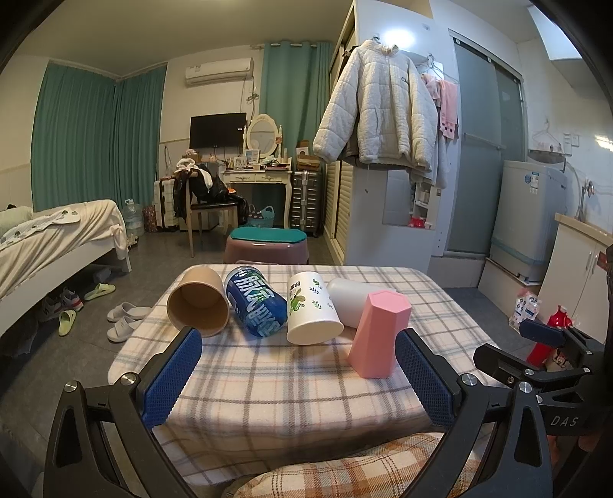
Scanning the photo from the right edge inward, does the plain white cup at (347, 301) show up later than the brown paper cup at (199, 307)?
no
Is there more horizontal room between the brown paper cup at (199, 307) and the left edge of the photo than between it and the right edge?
no
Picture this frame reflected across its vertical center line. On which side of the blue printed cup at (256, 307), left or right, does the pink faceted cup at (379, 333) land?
left
